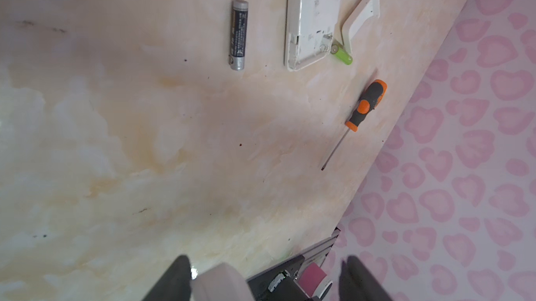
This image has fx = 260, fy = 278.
Follow the gripper's pointing line: does it get within 40 mm of the dark battery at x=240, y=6?
[A] No
[B] Yes
Answer: A
Under 160 mm from my fingertips to the orange-and-black screwdriver?
[A] No
[B] Yes
Answer: A
In the direction the gripper is pointing, how far off is the dark battery?
[A] 13 mm
[B] 116 mm
[C] 28 mm
[D] 56 mm
Answer: B
